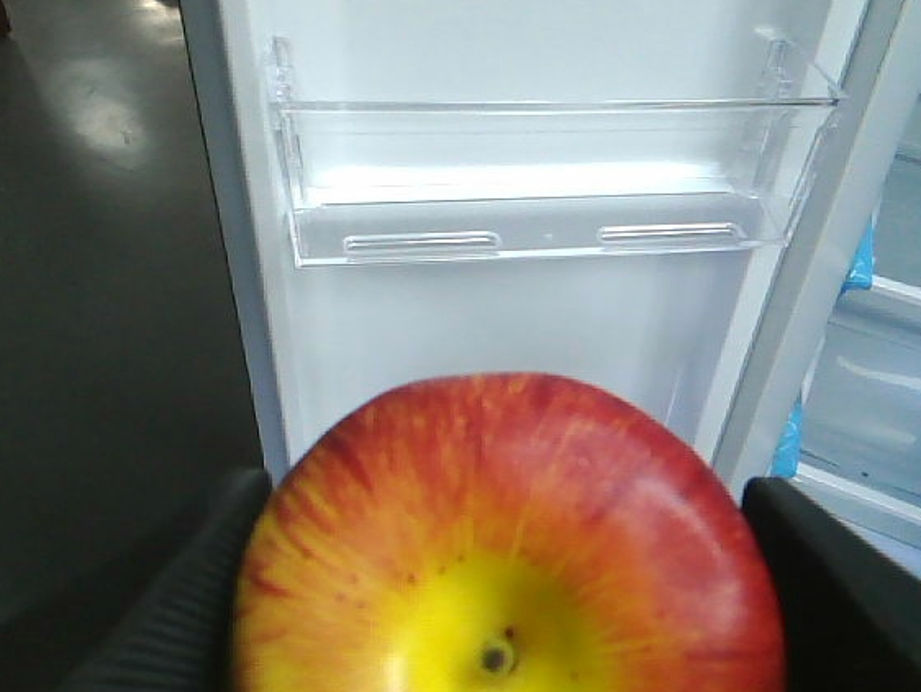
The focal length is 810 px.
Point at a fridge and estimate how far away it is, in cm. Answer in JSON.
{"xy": [605, 174], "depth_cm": 47.2}
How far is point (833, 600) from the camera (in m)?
0.087
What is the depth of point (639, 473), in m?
0.096
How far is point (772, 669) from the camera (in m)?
0.091
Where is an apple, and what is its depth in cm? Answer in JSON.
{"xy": [500, 561], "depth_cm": 9.3}
